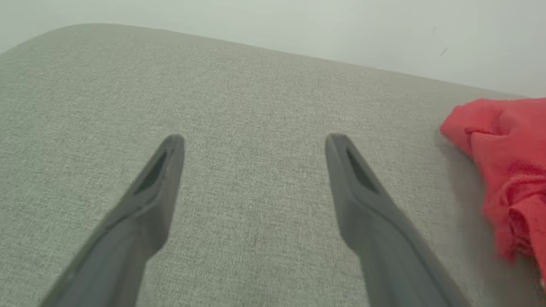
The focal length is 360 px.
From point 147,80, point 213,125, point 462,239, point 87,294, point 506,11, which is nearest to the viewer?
point 87,294

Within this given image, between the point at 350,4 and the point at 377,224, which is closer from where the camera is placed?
the point at 377,224

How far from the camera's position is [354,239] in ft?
0.283

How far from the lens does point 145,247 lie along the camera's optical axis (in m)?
0.081

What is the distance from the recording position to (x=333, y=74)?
429 millimetres

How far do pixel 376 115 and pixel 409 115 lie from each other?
0.040m

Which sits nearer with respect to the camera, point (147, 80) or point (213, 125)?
point (213, 125)

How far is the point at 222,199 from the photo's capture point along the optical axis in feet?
0.771

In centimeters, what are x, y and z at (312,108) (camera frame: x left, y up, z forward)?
(-3.8, 4.4, 34.0)

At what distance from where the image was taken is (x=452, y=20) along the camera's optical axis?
60.8cm

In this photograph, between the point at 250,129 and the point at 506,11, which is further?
the point at 506,11

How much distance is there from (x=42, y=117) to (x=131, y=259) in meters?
0.260

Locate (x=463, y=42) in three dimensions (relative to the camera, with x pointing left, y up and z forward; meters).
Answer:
(-0.339, 0.199, 0.630)

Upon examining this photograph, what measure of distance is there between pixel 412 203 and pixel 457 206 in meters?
0.036

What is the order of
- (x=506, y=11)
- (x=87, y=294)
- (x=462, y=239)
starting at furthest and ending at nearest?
(x=506, y=11)
(x=462, y=239)
(x=87, y=294)

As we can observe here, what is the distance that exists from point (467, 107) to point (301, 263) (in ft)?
0.710

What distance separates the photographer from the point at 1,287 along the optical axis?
170 mm

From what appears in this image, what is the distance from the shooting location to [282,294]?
0.196 meters

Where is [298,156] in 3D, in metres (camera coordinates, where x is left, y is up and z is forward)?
(-0.020, -0.002, 0.279)

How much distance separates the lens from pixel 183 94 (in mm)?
324

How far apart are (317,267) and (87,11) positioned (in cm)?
65.7

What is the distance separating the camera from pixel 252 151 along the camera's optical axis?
27.4 centimetres

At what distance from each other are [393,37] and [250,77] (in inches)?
14.68
